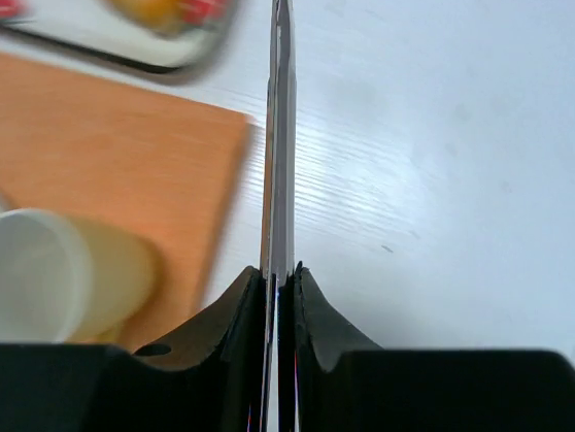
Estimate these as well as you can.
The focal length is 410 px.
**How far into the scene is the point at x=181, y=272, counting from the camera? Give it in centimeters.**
30.4 cm

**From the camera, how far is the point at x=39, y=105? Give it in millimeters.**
342 mm

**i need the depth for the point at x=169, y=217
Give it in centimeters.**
31.3 cm

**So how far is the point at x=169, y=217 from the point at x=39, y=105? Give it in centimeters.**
15.2 cm

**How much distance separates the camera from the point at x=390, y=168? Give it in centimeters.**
30.1 cm

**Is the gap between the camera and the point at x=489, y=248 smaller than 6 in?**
no

